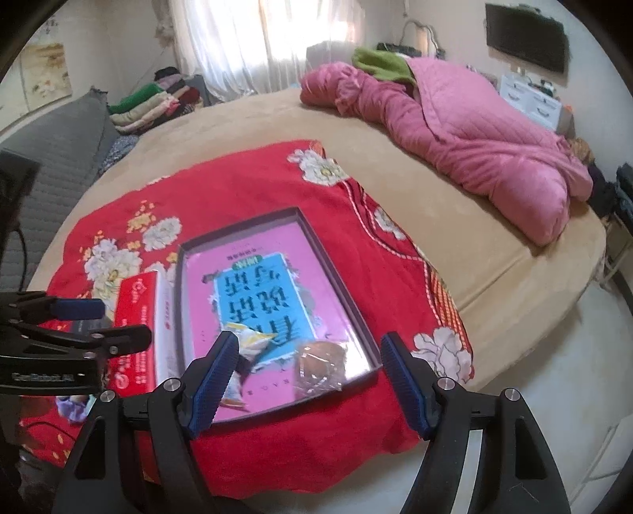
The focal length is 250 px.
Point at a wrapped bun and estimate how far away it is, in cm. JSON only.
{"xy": [318, 365], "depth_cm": 22.8}
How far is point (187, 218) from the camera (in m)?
0.492
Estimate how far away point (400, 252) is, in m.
0.365
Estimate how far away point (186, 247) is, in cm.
39.6
